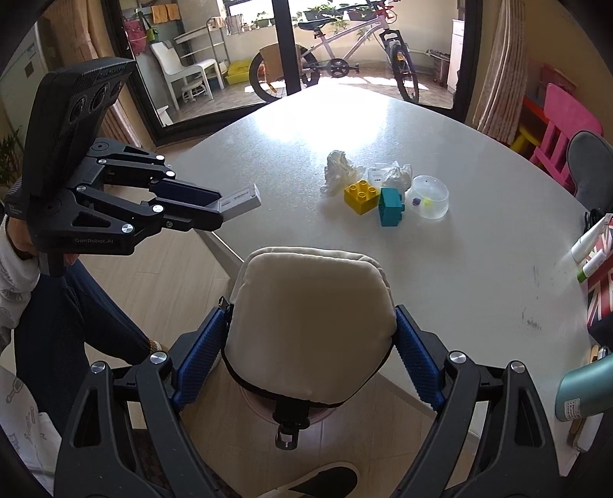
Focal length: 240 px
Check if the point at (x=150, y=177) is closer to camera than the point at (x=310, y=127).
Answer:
Yes
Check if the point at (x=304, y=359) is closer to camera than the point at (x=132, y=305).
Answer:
Yes
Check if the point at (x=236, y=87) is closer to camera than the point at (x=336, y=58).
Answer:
No
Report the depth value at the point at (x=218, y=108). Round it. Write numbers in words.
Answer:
One hundred seventy-two centimetres
